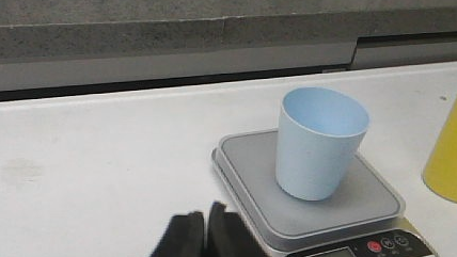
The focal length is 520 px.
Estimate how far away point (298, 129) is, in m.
0.422
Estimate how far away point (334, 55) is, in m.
0.753
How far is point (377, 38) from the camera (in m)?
0.772
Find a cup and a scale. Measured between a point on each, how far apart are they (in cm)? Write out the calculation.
Cup: at (324, 124), depth ~ 47.7 cm
Scale: at (349, 251), depth ~ 44.8 cm
Offset across the image ~ 10.9 cm
Depth offset = 47.7 - 44.8 = 2.9 cm
Straight-line distance = sqrt(offset across the image**2 + depth offset**2) = sqrt(10.9**2 + 2.9**2) = 11.3 cm
